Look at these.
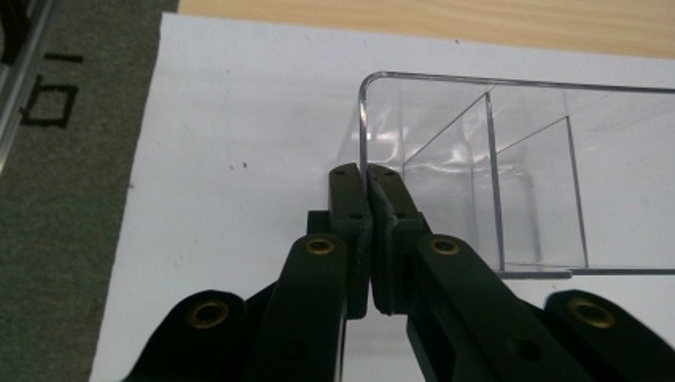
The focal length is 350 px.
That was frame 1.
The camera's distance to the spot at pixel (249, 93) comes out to 216 mm.
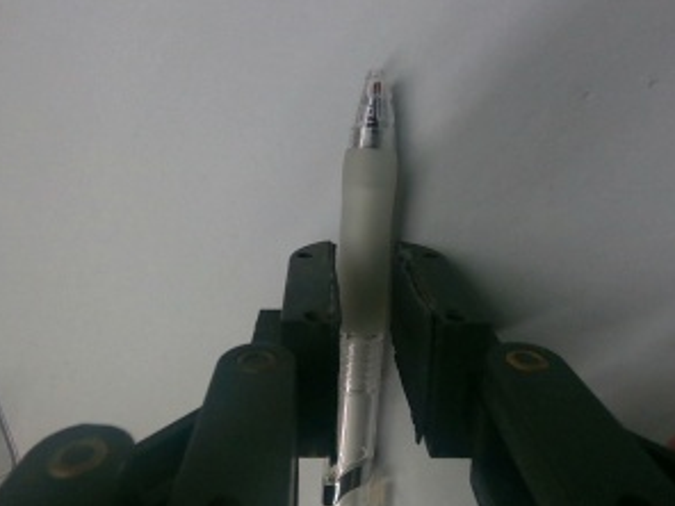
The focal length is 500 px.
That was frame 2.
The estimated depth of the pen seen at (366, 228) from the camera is 86 mm.
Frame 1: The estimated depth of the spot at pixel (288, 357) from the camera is 50 mm.
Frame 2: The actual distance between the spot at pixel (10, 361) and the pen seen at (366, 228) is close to 232 mm.
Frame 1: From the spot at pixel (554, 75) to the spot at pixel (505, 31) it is 59 mm.
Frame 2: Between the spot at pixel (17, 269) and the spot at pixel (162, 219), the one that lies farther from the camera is the spot at pixel (17, 269).
